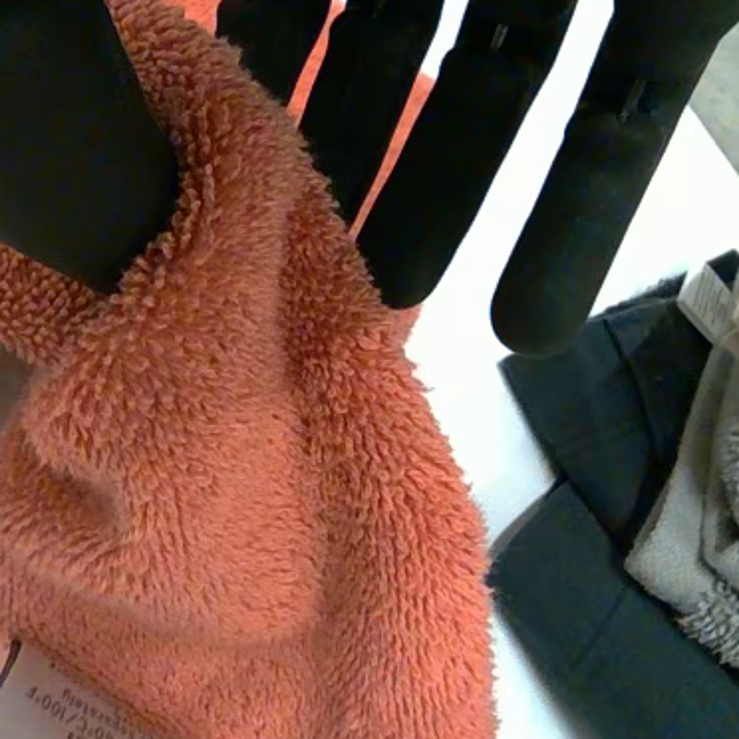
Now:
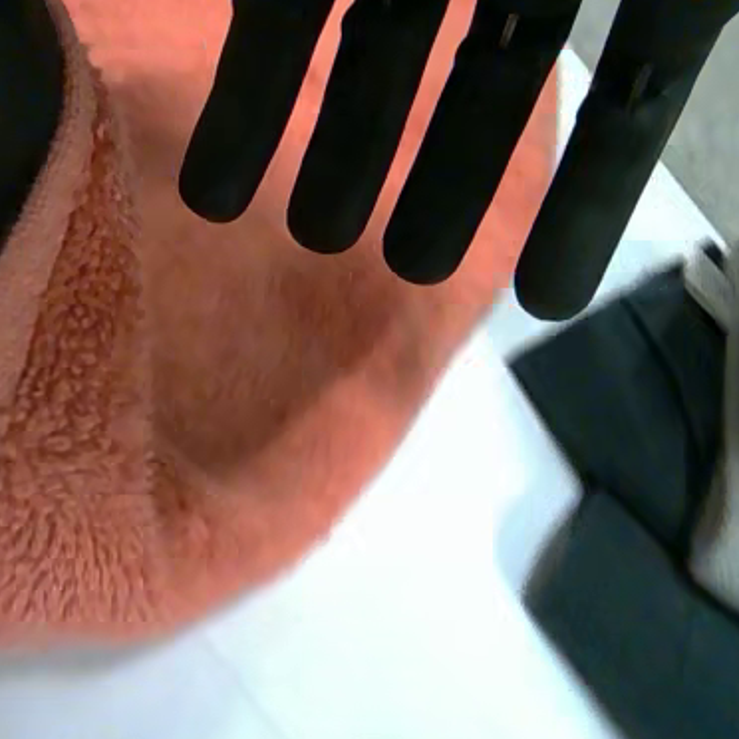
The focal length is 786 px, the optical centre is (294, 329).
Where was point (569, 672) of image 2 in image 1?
[506, 632]
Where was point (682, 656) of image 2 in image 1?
[603, 630]
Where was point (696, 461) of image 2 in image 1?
[651, 466]
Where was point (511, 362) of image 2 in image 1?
[499, 360]
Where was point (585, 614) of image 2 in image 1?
[526, 587]
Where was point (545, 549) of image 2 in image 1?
[505, 529]
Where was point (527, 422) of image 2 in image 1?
[509, 417]
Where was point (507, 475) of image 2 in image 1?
[480, 464]
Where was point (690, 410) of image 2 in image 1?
[653, 420]
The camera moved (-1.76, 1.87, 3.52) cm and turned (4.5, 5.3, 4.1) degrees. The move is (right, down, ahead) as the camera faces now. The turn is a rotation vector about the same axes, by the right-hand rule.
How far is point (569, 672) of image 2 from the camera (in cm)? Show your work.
In image 1: (506, 632)
Lens distortion: small
With the camera's turn undone = (506, 632) rotated by (-4.5, -5.3, -4.1) degrees = (459, 684)
Disparity in x = 459 − 569 = -110 px
Pixels from centre = 459 − 294 = 165 px
Depth = (focal length × move right − pixels from centre × move ahead) / disparity = (786 × (-1.76) − 165 × 3.52) / (-110) = (-1383.36 − 580.8) / (-110) = -1964.16 / (-110) = 17.9 cm
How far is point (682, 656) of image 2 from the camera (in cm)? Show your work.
In image 1: (603, 630)
Lens distortion: small
With the camera's turn undone = (603, 630) rotated by (-4.5, -5.3, -4.1) degrees = (553, 671)
Disparity in x = 553 − 682 = -129 px
Pixels from centre = 553 − 294 = 259 px
Depth = (focal length × move right − pixels from centre × move ahead) / disparity = (786 × (-1.76) − 259 × 3.52) / (-129) = (-1383.36 − 911.68) / (-129) = -2295.04 / (-129) = 17.8 cm
